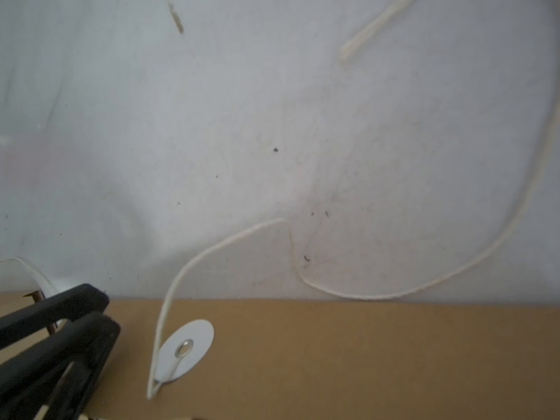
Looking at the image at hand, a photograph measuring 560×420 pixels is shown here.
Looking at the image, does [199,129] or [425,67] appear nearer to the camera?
[425,67]

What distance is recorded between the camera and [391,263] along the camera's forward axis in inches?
3.11

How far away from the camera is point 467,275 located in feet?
0.235

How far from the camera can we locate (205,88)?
0.090 meters

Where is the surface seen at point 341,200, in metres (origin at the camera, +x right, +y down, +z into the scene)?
(0.021, -0.003, 0.080)

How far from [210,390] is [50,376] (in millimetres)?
61

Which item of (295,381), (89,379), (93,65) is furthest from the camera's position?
(93,65)

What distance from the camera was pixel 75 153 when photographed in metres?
0.126

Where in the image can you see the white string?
(532, 181)

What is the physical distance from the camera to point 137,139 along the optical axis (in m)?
0.108

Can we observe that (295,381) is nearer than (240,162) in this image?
Yes

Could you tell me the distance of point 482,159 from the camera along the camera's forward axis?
64 mm

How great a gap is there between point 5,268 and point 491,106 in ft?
1.057

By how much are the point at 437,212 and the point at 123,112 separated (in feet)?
0.433

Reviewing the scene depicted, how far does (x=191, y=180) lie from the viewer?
0.102 metres

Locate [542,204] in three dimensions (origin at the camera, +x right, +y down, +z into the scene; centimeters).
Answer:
(6.8, -0.1, 6.2)

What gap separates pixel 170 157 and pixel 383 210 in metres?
0.089

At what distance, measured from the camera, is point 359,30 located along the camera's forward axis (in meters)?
0.068
